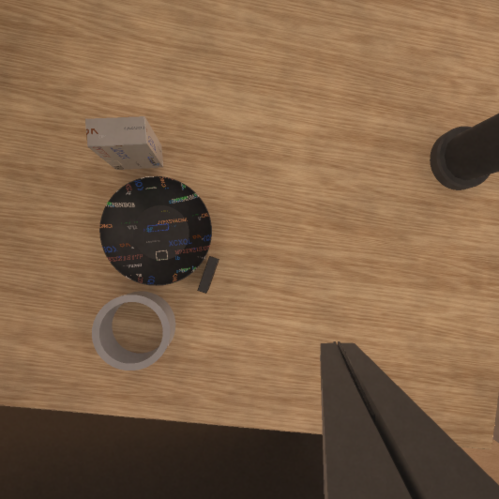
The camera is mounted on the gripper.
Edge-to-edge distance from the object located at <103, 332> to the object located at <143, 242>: 1.3 centimeters
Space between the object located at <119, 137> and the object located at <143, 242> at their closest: 2.0 centimeters
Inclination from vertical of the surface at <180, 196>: 47 degrees
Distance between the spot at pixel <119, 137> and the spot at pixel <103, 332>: 23.8 centimeters
